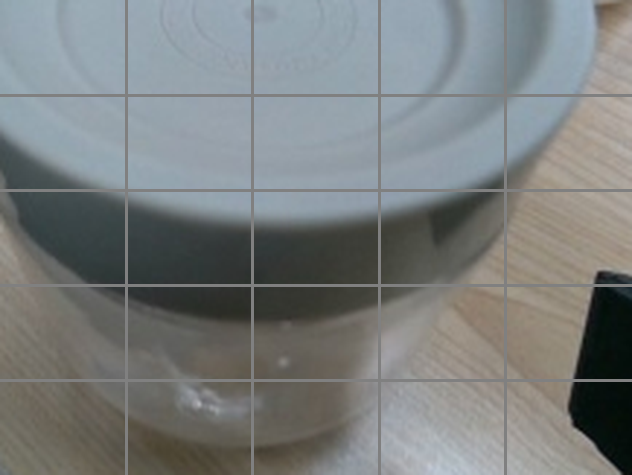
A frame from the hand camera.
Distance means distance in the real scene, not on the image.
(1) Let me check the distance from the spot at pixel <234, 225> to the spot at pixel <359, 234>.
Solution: roughly 1.2 centimetres
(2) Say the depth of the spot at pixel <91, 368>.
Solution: roughly 12.7 centimetres
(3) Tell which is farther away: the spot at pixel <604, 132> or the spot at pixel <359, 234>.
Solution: the spot at pixel <604, 132>
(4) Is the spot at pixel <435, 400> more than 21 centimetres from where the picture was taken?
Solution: no
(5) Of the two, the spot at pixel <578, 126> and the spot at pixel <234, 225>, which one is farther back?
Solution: the spot at pixel <578, 126>
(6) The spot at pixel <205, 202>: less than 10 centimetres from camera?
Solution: yes
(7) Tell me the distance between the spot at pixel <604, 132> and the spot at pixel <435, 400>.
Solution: roughly 10.2 centimetres
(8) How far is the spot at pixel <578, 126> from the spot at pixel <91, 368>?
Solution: roughly 15.3 centimetres
